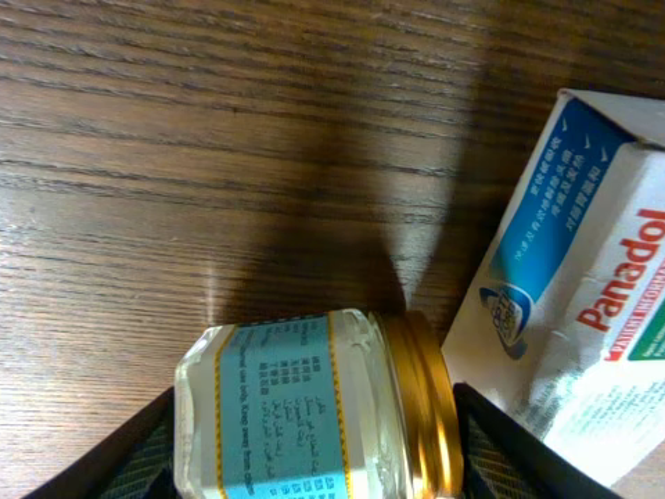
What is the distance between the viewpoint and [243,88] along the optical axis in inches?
2.84

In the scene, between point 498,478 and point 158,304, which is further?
point 158,304

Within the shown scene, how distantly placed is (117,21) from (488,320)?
0.274ft

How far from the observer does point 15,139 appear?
0.072 m

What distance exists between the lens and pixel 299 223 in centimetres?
8.9

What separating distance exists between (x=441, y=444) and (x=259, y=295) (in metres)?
0.047

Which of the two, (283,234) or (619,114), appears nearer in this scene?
(619,114)

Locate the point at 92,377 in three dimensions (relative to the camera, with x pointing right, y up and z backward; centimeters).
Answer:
(-5.9, -3.2, -10.9)

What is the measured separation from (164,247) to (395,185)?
4.7cm

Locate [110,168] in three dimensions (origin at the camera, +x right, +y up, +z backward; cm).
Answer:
(-3.9, 1.4, -7.8)

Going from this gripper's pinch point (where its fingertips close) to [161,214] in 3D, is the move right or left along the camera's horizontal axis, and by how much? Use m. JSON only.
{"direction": "left", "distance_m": 0.030}

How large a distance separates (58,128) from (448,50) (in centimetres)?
6.5

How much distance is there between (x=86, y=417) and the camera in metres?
0.119

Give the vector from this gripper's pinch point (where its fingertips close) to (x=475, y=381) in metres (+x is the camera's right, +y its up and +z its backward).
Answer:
(0.034, 0.005, -0.002)

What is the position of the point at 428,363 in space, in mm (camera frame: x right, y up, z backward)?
(18, -21, -83)

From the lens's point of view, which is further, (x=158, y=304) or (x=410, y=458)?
(x=158, y=304)

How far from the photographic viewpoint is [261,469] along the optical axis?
0.238 ft

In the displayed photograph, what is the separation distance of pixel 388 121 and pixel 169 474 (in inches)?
2.91

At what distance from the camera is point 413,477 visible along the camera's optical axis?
76 mm

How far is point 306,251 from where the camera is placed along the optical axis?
0.093 m

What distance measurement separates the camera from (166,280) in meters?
0.094

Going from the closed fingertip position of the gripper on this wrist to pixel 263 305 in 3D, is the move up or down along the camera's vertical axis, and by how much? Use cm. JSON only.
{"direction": "up", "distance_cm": 2.1}

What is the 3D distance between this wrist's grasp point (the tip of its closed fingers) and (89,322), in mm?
54

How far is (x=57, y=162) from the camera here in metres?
0.076

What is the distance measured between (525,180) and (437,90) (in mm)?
22
